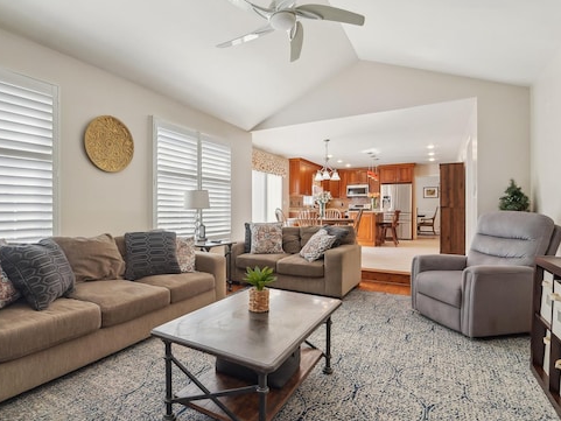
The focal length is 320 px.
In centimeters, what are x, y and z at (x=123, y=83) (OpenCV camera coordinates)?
(-180, -144, 345)

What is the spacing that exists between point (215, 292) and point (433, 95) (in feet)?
12.5

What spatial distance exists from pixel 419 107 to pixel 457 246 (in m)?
2.65

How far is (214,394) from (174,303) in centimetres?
137

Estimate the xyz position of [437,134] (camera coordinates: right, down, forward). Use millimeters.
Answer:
(2924, -1437, 6407)

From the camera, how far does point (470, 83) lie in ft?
14.4

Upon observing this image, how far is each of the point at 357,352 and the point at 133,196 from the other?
282 centimetres

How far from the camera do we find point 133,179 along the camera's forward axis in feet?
11.8

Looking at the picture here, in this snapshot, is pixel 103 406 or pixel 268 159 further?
pixel 268 159

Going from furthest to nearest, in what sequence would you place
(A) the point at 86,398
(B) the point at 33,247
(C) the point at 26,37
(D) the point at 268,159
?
(D) the point at 268,159 > (C) the point at 26,37 > (B) the point at 33,247 > (A) the point at 86,398

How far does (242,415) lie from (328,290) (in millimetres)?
2498

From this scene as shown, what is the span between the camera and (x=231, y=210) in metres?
5.31

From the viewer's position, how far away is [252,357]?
141cm

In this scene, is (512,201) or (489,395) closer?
(489,395)

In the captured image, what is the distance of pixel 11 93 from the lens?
2.45 meters

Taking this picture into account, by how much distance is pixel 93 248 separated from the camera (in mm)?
2758

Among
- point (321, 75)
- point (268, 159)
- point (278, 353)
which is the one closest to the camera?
point (278, 353)

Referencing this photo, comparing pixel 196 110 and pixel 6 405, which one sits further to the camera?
pixel 196 110

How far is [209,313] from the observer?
6.44 feet

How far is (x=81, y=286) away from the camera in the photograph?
97.5 inches

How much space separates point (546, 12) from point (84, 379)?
422cm

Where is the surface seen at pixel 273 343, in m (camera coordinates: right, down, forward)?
(-0.04, 0.64, 1.56)

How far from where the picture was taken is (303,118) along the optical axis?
17.3ft
